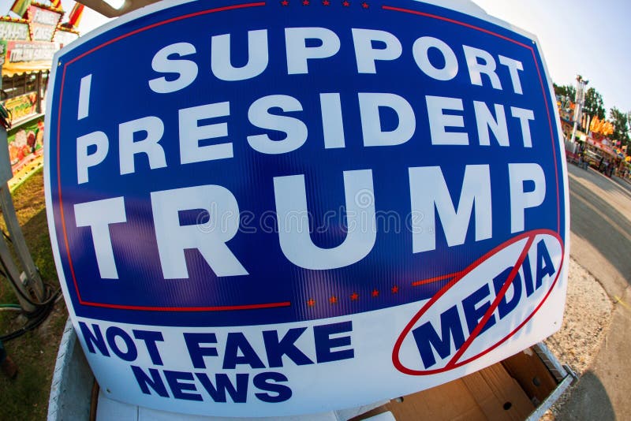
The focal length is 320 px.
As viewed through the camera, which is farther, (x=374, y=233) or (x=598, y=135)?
(x=598, y=135)

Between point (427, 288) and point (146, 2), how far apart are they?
4.93 metres

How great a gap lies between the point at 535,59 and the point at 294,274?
307 centimetres

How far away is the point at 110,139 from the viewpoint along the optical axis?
225cm

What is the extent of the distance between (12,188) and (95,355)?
8.57m

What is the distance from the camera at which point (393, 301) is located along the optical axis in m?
2.19

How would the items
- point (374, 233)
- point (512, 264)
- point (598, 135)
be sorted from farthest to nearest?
point (598, 135)
point (512, 264)
point (374, 233)

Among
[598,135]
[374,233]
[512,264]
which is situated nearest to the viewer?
[374,233]

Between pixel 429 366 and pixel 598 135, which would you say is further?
pixel 598 135

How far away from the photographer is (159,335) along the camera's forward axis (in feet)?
7.33

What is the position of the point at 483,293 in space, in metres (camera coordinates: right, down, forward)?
(1.29, 0.64, 2.45)

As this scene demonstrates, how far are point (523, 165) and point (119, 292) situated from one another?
3.26 m

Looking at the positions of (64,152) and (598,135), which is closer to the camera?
(64,152)

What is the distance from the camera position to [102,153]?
7.42 feet

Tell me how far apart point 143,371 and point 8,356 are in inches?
155

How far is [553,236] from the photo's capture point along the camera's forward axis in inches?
109

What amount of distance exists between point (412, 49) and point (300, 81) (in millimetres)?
943

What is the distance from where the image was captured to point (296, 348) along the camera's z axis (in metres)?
2.20

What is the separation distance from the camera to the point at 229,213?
2.05 metres

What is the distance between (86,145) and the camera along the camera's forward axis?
7.65ft

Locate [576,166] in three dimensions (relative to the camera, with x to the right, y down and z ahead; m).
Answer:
(15.80, -2.65, 19.16)

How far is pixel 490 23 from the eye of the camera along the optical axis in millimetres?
2844

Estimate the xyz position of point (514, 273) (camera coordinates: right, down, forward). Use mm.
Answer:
(1608, 506, 2559)
